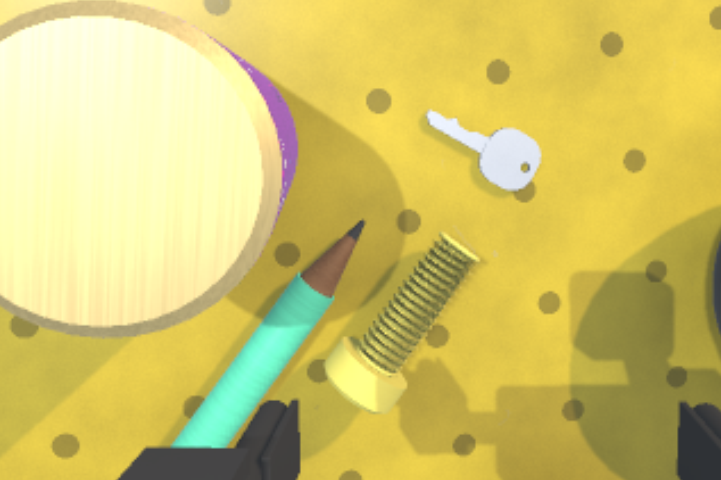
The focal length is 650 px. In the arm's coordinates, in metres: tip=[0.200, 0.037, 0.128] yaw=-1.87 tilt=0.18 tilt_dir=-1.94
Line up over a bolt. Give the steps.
Bolt: pixel (399, 330)
Going straight down, the gripper lands at: (404, 274)
Offset right in the picture ~ -0.005 m
Offset up in the picture ~ -0.015 m
Picture right, in the arm's axes = (cos(yaw), sin(yaw)) = (cos(-1.87), sin(-1.87)) = (-0.295, -0.956)
Picture up, in the arm's axes = (-sin(yaw), cos(yaw)) = (0.956, -0.295)
Move = offset right * picture right + offset up * picture up = -0.005 * (-0.295, -0.956) + (-0.015) * (0.956, -0.295) = (-0.013, 0.009) m
Target = tip + move = (0.200, 0.037) + (-0.013, 0.009) = (0.187, 0.046) m
Distance to move = sqrt((-0.013)**2 + 0.009**2) = 0.016 m
Lined up before moving (within 0.02 m)? 0.016 < 0.02, so yes
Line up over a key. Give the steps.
Key: pixel (496, 151)
Going straight down, the gripper lands at: (404, 274)
Offset right in the picture ~ 0.038 m
Offset up in the picture ~ 0.049 m
Picture right, in the arm's axes = (cos(yaw), sin(yaw)) = (cos(-1.87), sin(-1.87)) = (-0.295, -0.956)
Picture up, in the arm's axes = (-sin(yaw), cos(yaw)) = (0.956, -0.295)
Move = offset right * picture right + offset up * picture up = 0.038 * (-0.295, -0.956) + 0.049 * (0.956, -0.295) = (0.036, -0.051) m
Target = tip + move = (0.200, 0.037) + (0.036, -0.051) = (0.236, -0.014) m
Distance to move = sqrt(0.036**2 + (-0.051)**2) = 0.062 m
Lined up before moving (within 0.02 m)? 0.062 >= 0.02, so no
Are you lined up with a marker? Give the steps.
Marker: pixel (269, 349)
Going straight down, the gripper lands at: (404, 274)
Offset right in the picture ~ -0.052 m
Offset up in the picture ~ -0.021 m
Picture right, in the arm's axes = (cos(yaw), sin(yaw)) = (cos(-1.87), sin(-1.87)) = (-0.295, -0.956)
Picture up, in the arm's axes = (-sin(yaw), cos(yaw)) = (0.956, -0.295)
Move = offset right * picture right + offset up * picture up = -0.052 * (-0.295, -0.956) + (-0.021) * (0.956, -0.295) = (-0.005, 0.056) m
Target = tip + move = (0.200, 0.037) + (-0.005, 0.056) = (0.195, 0.093) m
Distance to move = sqrt((-0.005)**2 + 0.056**2) = 0.056 m
Lined up (within 0.02 m)? 0.056 >= 0.02, so no
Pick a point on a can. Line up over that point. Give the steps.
Can: pixel (105, 167)
Going straight down, the gripper lands at: (404, 274)
Offset right in the picture ~ -0.077 m
Offset up in the picture ~ 0.054 m
Picture right, in the arm's axes = (cos(yaw), sin(yaw)) = (cos(-1.87), sin(-1.87)) = (-0.295, -0.956)
Picture up, in the arm's axes = (-sin(yaw), cos(yaw)) = (0.956, -0.295)
Move = offset right * picture right + offset up * picture up = -0.077 * (-0.295, -0.956) + 0.054 * (0.956, -0.295) = (0.074, 0.058) m
Target = tip + move = (0.200, 0.037) + (0.074, 0.058) = (0.274, 0.095) m
Distance to move = sqrt(0.074**2 + 0.058**2) = 0.094 m
Lined up before moving (within 0.02 m)? 0.094 >= 0.02, so no
